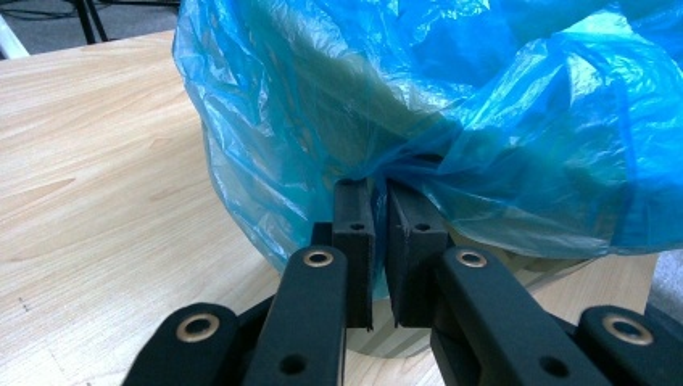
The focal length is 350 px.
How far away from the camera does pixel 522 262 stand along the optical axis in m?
0.122

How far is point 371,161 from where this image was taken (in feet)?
0.314

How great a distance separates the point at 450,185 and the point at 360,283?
0.117 ft

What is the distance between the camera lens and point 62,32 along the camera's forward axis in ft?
4.682

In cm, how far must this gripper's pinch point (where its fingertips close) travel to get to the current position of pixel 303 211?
2.9

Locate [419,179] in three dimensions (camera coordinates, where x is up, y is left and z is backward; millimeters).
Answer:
(4, -21, -95)

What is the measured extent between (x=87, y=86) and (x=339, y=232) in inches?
15.67

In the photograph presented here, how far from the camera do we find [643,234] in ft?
0.285

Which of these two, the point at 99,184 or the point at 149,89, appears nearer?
the point at 99,184

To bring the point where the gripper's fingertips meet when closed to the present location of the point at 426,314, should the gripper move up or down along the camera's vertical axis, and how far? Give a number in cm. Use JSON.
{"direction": "down", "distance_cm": 2.7}

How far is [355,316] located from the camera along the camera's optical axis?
0.081 meters

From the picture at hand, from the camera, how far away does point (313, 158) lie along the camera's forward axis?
0.108 m

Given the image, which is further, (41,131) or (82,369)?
(41,131)

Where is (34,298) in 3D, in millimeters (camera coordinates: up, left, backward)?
(-66, 192, -217)

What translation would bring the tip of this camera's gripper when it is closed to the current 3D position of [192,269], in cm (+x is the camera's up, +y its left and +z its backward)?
(-5.2, 11.6, -13.8)

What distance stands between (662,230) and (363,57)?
86 mm

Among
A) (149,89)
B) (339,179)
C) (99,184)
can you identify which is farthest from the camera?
(149,89)

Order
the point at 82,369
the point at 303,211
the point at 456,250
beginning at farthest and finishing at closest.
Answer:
the point at 82,369 > the point at 303,211 > the point at 456,250

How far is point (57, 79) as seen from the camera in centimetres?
35.2

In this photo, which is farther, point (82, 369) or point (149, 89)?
point (149, 89)

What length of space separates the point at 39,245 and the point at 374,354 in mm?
241

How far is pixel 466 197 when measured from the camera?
93 millimetres

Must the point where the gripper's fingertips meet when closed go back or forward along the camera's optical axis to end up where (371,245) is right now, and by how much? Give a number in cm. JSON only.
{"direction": "back", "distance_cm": 3.3}

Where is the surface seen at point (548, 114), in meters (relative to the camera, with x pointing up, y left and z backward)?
(0.019, -0.050, -0.084)

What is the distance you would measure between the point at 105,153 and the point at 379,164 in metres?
0.300

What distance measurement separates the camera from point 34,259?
23.2 centimetres
